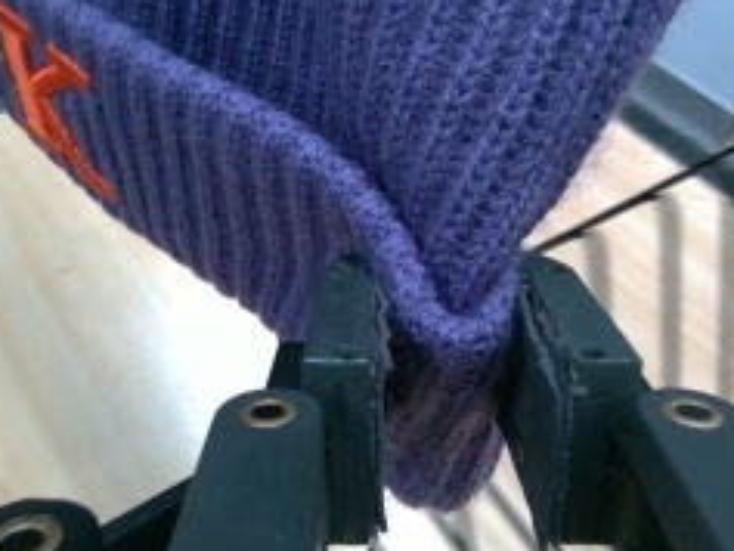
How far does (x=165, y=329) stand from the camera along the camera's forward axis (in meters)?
0.38

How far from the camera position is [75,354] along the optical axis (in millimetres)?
371

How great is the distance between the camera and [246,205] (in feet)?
0.34

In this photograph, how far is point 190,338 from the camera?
0.38 meters

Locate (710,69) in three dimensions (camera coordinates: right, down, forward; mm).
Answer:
(727, -436, 1391)

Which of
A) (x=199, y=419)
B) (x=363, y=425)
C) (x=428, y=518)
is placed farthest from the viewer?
(x=199, y=419)

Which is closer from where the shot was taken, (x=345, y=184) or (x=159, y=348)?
(x=345, y=184)

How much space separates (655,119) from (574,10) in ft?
5.06

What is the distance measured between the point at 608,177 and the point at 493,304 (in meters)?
0.43

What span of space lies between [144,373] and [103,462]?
5.1 centimetres

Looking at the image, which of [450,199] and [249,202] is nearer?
[450,199]

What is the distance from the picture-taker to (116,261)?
1.351 ft

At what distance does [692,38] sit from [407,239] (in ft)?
5.14

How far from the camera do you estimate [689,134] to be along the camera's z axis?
1419 millimetres

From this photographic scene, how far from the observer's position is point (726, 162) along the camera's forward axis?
4.503 feet

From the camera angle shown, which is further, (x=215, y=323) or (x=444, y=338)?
(x=215, y=323)

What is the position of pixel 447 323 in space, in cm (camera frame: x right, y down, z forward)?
(0.9, 0.6, 7.9)

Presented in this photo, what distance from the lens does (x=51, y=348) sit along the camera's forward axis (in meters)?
0.37

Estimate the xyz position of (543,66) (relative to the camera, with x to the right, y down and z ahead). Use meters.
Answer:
(0.019, -0.022, 0.070)

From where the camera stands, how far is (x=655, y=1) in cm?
6.6

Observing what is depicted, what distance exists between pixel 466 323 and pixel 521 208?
15mm

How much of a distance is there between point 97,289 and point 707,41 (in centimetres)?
139.3

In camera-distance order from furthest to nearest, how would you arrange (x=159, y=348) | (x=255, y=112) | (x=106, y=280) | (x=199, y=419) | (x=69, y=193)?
1. (x=69, y=193)
2. (x=106, y=280)
3. (x=159, y=348)
4. (x=199, y=419)
5. (x=255, y=112)
